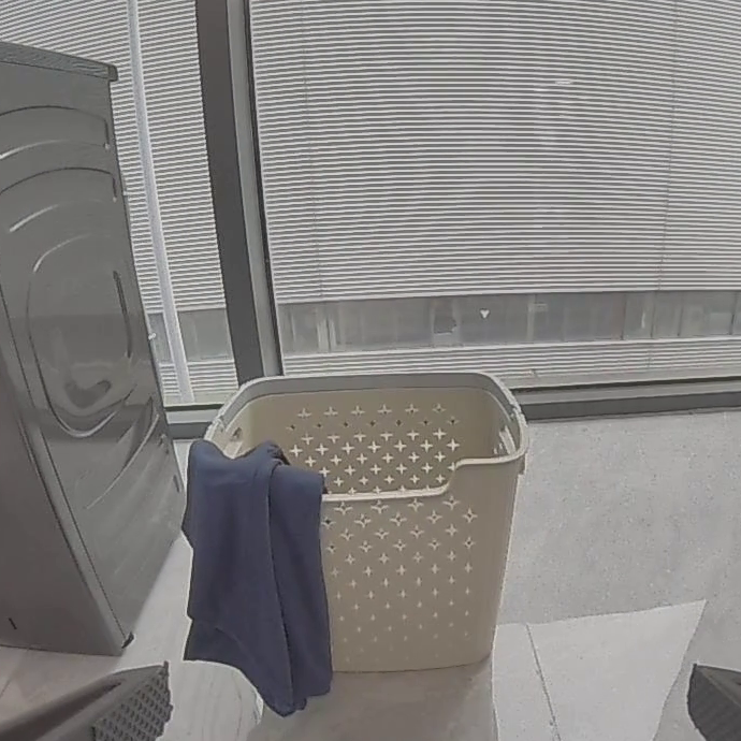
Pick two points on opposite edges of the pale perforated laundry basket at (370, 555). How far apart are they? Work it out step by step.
Real size ≈ 41.8 cm
Endpoints: (364, 374), (374, 670)
Apparent size = √((374 - 364)² + (670 - 374)²) = 296 px
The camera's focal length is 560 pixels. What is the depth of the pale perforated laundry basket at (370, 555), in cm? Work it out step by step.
Distance = focal length · real size / apparent size = 560 · 41.8 / 296 = 79.1 cm
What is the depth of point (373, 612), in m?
0.670
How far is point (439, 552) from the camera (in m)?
0.634
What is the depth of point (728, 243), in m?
1.338
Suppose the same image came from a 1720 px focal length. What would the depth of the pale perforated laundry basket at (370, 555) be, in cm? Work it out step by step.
Distance = focal length · real size / apparent size = 1720 · 41.8 / 296 = 242.9 cm
